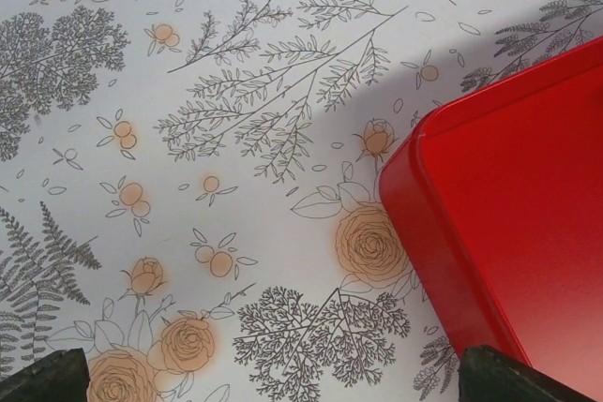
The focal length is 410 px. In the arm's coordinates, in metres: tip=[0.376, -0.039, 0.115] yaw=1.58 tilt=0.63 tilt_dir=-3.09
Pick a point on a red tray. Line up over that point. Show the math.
Red tray: pixel (520, 185)
Spot straight below the gripper: (279, 334)
Error right in the image ≈ 0.123 m
Error up in the image ≈ 0.073 m
Image right, in the arm's axes = (cos(yaw), sin(yaw)) = (cos(1.58), sin(1.58)) = (-0.009, 1.000)
Image up, in the arm's axes = (-sin(yaw), cos(yaw)) = (-1.000, -0.009)
Move = error right × image right + error up × image up = 0.123 × (-0.009, 1.000) + 0.073 × (-1.000, -0.009) = (-0.074, 0.122) m
Goal = tip + move = (0.376, -0.039) + (-0.074, 0.122) = (0.302, 0.083) m
Length of the move = √((-0.074)² + 0.122²) = 0.143 m
Lined up before moving (within 0.02 m)? 0.143 ≥ 0.02, so no
